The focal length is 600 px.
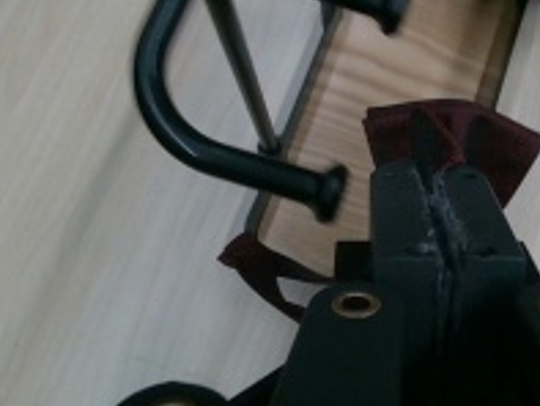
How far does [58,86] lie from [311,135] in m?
0.150

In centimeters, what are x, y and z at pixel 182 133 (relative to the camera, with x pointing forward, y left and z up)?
(13.2, 1.8, 1.5)

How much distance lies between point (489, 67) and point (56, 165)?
24.4cm

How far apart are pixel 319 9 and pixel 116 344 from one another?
0.697ft

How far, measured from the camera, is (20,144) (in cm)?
35.4

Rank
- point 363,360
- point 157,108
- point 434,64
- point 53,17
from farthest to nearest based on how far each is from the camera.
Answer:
point 53,17, point 434,64, point 157,108, point 363,360

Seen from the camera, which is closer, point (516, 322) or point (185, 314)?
point (516, 322)

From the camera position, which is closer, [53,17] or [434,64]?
[434,64]

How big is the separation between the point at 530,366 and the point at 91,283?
0.943 ft

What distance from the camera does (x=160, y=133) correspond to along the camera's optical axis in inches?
5.22

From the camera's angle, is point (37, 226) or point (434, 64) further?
point (37, 226)

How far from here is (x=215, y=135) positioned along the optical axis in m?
0.336

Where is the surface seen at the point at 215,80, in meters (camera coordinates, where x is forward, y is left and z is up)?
(0.344, 0.030, 0.069)

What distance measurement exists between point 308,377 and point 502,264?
3.5 centimetres

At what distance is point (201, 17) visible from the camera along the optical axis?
1.165 ft

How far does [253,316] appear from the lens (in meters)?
0.309

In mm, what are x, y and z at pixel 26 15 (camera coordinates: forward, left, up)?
(374, 142, 112)

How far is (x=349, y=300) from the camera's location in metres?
0.078

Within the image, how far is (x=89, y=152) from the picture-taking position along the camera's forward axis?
0.346 m

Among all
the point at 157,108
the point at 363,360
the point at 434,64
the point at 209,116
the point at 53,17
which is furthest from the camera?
the point at 53,17

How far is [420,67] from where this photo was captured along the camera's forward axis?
1.037 ft

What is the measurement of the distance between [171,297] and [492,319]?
0.252 metres

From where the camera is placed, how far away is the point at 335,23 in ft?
1.056
